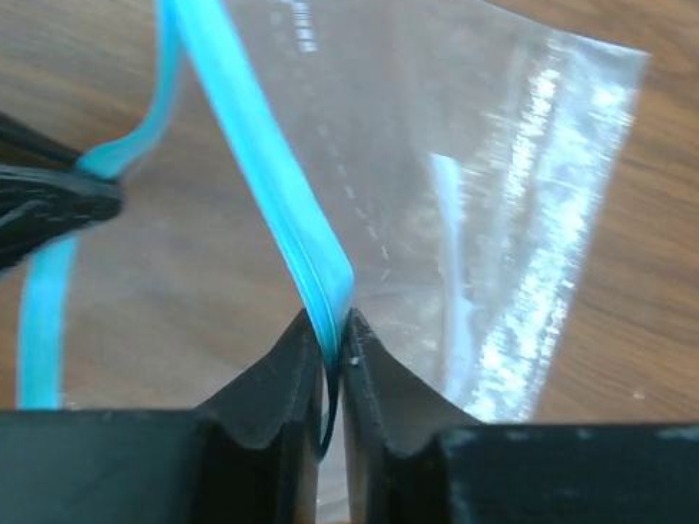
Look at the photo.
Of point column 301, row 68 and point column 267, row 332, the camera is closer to point column 267, row 332.
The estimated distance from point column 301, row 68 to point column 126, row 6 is 87 millimetres.
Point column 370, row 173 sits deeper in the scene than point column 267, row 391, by 194 millimetres.
